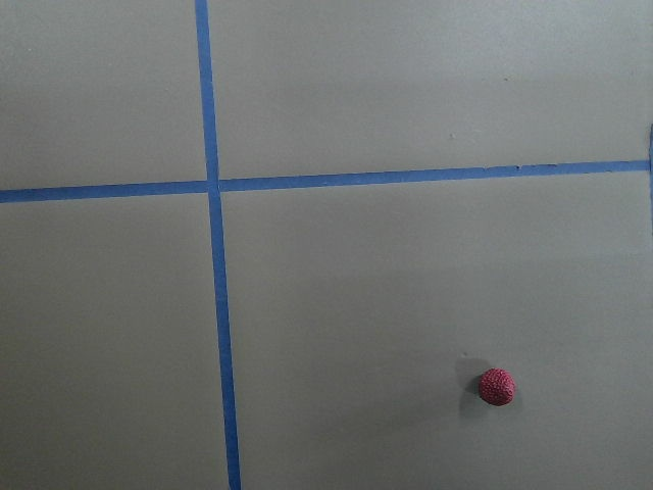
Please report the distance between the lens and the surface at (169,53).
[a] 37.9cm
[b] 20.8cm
a
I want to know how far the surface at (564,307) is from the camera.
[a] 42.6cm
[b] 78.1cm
a
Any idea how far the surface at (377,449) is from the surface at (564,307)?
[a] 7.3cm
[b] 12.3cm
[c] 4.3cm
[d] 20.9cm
d
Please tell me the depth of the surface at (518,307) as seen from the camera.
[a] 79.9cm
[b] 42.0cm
b
